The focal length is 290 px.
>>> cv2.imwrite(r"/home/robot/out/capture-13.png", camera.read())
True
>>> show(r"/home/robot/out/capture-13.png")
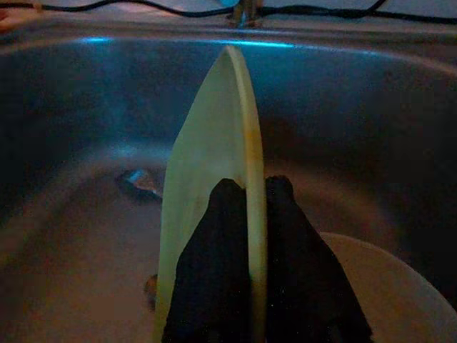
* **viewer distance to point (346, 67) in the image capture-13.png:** 29.6 centimeters
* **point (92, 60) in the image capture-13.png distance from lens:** 34.4 centimeters
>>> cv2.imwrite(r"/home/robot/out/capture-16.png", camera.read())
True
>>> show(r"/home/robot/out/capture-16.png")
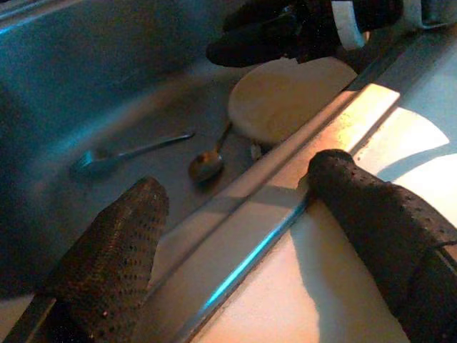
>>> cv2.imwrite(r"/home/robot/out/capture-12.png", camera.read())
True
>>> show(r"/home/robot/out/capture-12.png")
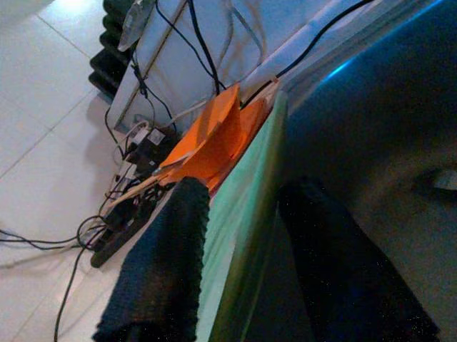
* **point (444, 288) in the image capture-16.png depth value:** 5.5 centimeters
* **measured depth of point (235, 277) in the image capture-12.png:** 7.4 centimeters
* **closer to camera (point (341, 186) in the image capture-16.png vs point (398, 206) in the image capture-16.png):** point (398, 206) in the image capture-16.png
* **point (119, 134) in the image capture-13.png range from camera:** 39.4 centimeters
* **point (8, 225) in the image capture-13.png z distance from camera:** 31.2 centimeters
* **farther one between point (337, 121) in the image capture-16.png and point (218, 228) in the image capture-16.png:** point (337, 121) in the image capture-16.png
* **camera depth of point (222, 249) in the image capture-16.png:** 9.1 centimeters
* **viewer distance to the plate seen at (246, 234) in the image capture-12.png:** 8.2 centimeters
